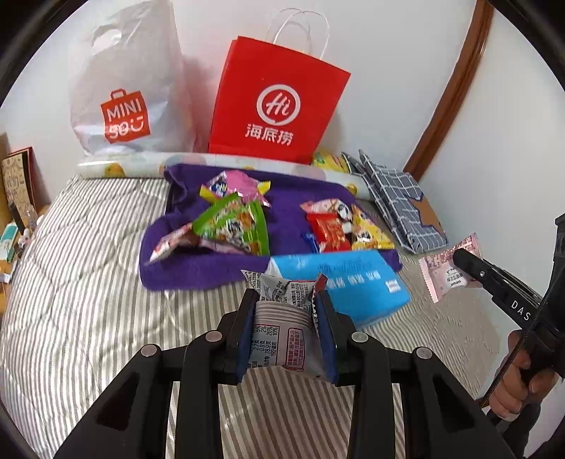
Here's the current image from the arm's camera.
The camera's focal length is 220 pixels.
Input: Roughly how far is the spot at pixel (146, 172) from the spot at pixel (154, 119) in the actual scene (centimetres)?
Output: 9.2 centimetres
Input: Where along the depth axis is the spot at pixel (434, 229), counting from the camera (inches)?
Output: 20.1 inches
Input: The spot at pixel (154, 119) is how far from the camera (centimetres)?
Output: 26.9 centimetres
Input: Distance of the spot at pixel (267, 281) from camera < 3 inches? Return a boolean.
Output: False
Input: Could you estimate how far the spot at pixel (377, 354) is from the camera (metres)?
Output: 0.064 metres
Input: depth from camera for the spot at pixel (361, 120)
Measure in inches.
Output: 21.0 inches
